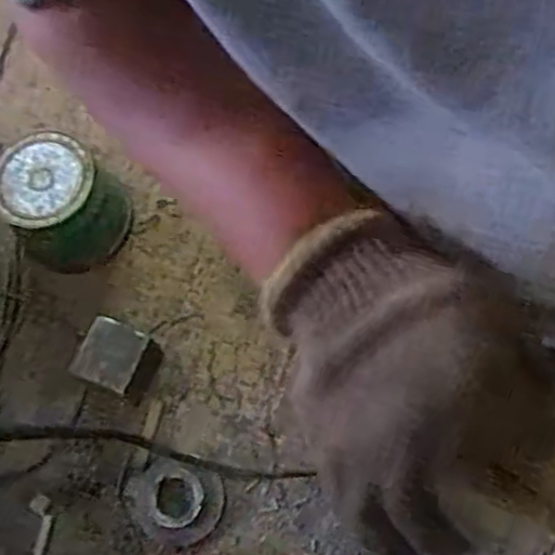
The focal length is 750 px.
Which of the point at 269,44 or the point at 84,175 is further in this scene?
the point at 84,175

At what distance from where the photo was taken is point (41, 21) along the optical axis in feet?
4.638

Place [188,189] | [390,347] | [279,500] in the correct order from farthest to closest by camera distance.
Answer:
[188,189]
[279,500]
[390,347]

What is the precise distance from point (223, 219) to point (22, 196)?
335mm

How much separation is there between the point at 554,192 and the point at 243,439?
0.995m

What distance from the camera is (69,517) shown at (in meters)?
1.159

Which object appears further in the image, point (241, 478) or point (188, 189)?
point (188, 189)

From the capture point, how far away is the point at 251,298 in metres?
1.299

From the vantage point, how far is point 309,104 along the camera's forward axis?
0.963 feet

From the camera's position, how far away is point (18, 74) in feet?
4.765

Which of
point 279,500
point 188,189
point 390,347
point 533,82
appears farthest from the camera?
point 188,189

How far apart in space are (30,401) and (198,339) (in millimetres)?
288

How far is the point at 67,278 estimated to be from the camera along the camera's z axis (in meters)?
1.335

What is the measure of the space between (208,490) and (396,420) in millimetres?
958

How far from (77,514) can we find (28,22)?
2.979 feet

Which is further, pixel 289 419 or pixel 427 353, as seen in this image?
pixel 289 419

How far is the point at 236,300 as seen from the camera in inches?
51.17

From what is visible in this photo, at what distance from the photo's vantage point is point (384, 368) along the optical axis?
0.880 feet

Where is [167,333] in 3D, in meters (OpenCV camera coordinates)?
(-0.185, 0.094, 1.274)

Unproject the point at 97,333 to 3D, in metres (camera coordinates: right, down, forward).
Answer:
(-0.280, 0.087, 1.188)

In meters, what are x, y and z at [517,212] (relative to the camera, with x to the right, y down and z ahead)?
(0.090, -0.024, 0.281)

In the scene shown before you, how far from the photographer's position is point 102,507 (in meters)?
1.162

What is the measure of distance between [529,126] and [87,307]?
114.8 centimetres
